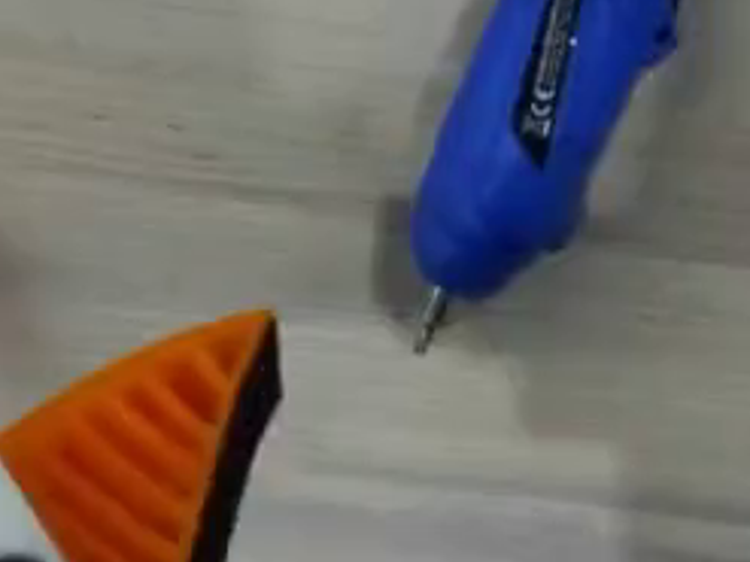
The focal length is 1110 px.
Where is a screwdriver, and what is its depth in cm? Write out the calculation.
Pixel: (578, 28)
Opposite edges: (495, 2), (656, 65)
Span in pixels = sqrt((656 - 495)^2 + (65 - 2)^2) = 173 px
Actual span ≈ 5.1 cm
Distance from the camera = focal length * actual span / span in pixels = 1110 * 5.1 / 173 = 32.7 cm
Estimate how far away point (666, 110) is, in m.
0.356
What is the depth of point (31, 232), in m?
0.370
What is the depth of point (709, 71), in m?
0.354
